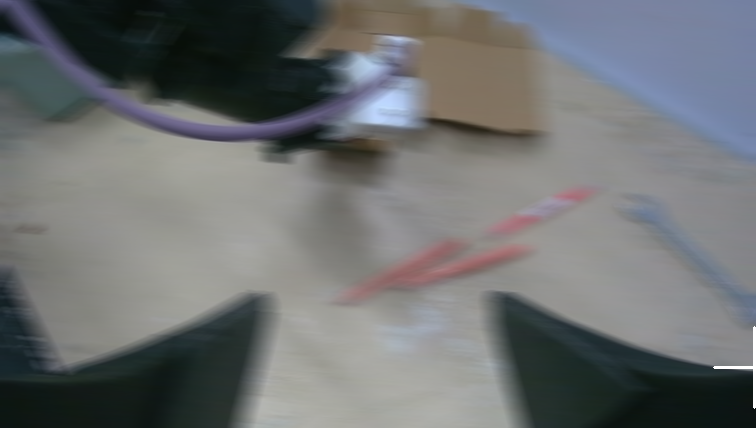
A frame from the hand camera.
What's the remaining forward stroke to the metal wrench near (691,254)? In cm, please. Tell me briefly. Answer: Something like 16.7 centimeters.
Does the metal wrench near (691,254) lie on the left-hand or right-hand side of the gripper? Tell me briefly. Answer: Right for the metal wrench near (691,254).
